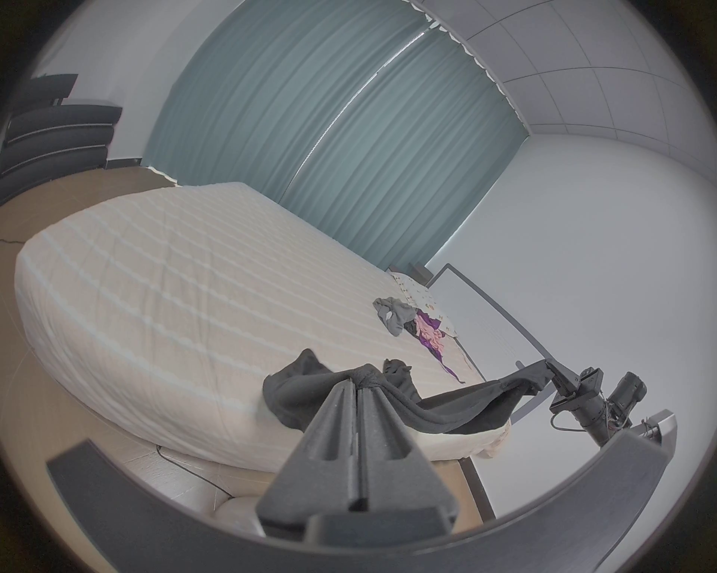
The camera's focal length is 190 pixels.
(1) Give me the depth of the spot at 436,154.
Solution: Somewhere near 1603 millimeters.
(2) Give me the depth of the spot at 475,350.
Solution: Somewhere near 1258 millimeters.
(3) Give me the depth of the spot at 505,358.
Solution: Somewhere near 1049 millimeters.
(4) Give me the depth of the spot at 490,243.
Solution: Somewhere near 1590 millimeters.
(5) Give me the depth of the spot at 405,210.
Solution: Somewhere near 1869 millimeters.
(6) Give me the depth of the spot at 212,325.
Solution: Somewhere near 337 millimeters.
